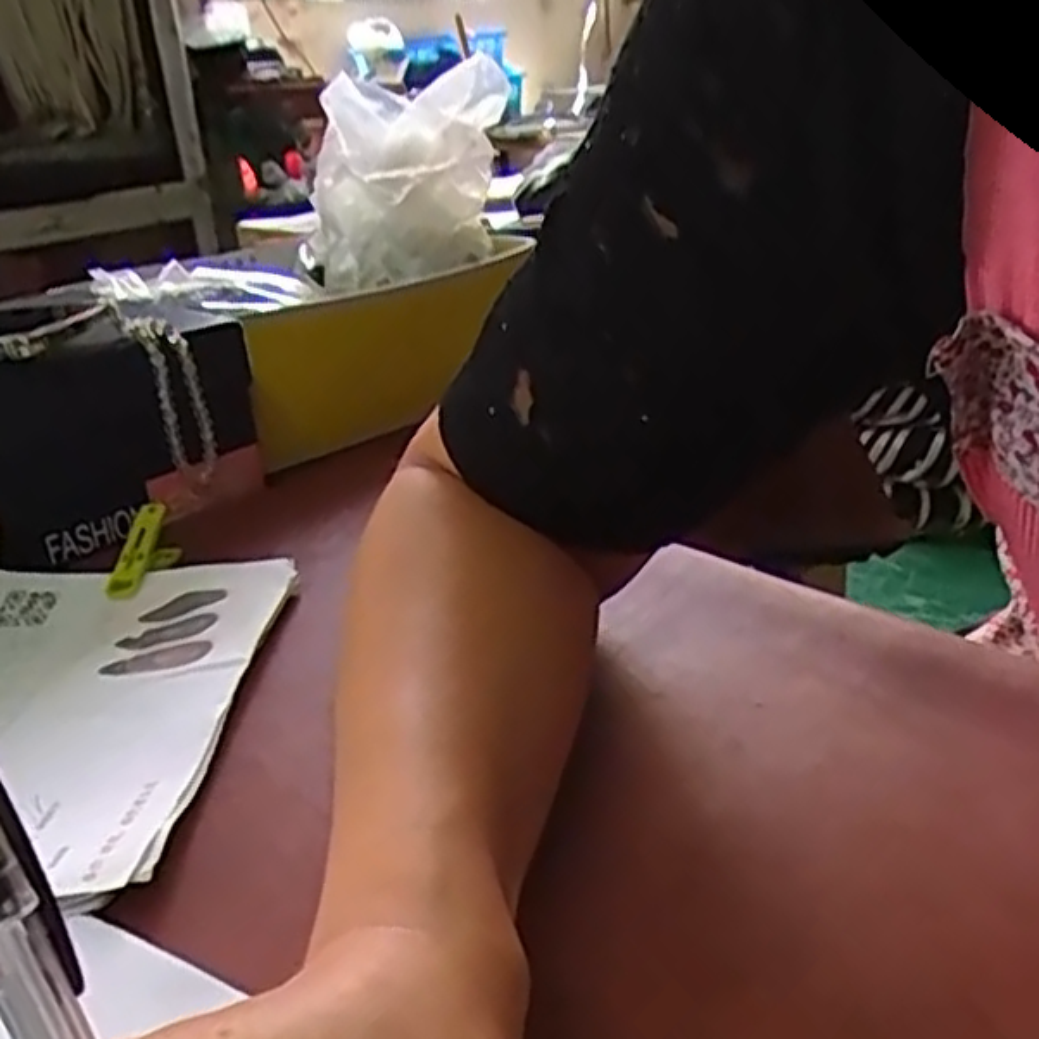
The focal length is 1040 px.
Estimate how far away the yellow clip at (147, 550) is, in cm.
50.1
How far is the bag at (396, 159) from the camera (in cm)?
84.5
